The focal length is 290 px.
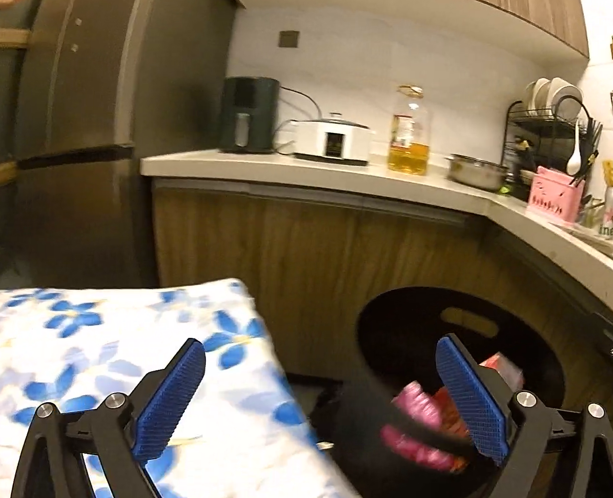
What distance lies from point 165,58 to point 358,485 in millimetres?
1082

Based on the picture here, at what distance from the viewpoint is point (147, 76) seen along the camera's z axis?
0.643 m

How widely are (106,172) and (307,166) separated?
561mm

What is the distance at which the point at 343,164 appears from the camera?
92.5cm

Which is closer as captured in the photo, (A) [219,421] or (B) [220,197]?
(A) [219,421]

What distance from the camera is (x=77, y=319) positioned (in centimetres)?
28.9

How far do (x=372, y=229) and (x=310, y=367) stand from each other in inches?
20.68

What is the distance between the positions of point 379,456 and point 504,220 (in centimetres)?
59.4

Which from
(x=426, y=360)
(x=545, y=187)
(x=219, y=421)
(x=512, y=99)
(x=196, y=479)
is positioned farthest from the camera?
(x=512, y=99)

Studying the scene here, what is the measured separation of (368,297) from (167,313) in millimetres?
585

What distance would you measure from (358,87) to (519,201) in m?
0.798

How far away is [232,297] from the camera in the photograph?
1.366ft

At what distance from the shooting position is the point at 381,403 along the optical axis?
173 millimetres

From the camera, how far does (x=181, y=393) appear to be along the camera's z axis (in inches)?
3.41

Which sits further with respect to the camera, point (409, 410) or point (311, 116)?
point (311, 116)

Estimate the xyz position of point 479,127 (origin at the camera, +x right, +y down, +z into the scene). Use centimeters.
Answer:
(77.9, -56.8, 107.4)

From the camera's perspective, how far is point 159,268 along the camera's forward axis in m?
0.884

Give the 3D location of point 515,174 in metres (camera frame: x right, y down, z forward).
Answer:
(0.922, -0.346, 1.015)

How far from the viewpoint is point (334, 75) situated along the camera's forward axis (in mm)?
1095

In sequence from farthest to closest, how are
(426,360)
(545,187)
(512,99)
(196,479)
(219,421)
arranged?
1. (512,99)
2. (545,187)
3. (426,360)
4. (219,421)
5. (196,479)

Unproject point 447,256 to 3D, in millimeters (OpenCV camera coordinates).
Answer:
(392, 18, 741)

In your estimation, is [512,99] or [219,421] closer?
[219,421]

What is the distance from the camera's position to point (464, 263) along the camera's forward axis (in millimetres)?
739
